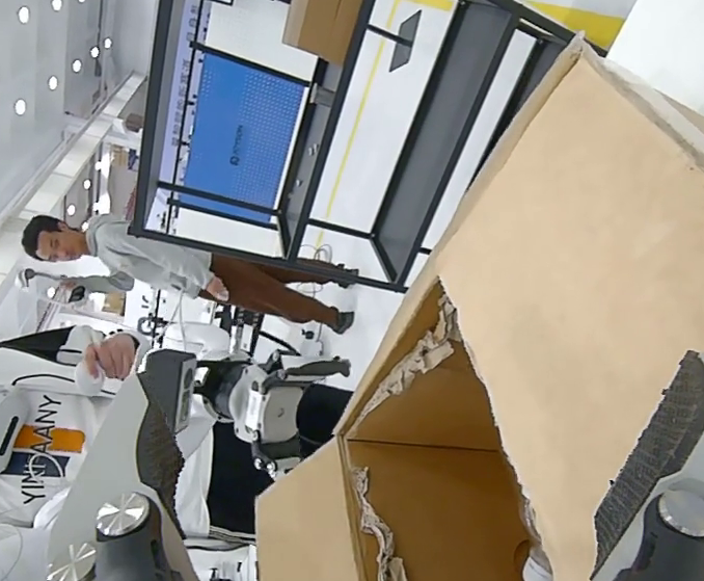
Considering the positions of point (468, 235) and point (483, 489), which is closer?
point (468, 235)

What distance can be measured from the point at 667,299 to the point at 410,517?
0.877 feet

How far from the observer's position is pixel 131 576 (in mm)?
72

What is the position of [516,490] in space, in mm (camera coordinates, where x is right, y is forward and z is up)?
(133, 393, -167)

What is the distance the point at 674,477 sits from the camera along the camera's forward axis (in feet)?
0.236

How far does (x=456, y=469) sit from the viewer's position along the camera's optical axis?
0.388m

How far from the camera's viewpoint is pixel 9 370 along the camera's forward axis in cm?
106.9

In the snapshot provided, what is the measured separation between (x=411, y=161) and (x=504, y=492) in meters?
1.261

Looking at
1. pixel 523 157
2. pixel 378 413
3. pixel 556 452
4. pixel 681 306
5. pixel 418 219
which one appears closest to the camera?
pixel 681 306

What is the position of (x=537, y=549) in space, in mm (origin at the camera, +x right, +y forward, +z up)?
(126, 323, -182)

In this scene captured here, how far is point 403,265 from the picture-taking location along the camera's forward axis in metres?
1.465

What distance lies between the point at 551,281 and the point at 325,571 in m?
0.271

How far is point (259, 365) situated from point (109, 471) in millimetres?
389

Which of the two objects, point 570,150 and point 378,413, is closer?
point 570,150

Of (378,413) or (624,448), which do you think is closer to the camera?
(624,448)

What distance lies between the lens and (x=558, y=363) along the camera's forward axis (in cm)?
17.6

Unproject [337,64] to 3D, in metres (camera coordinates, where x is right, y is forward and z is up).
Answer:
(-0.041, 1.209, 0.519)

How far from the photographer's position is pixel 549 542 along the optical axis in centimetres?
16.0

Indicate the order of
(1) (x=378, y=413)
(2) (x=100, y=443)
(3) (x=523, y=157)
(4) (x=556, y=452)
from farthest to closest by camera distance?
(1) (x=378, y=413) > (3) (x=523, y=157) > (4) (x=556, y=452) > (2) (x=100, y=443)

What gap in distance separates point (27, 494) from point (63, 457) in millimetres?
84

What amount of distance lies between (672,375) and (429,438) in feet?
0.905

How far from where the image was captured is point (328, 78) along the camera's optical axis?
1274 mm

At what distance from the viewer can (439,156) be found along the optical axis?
135.0 cm
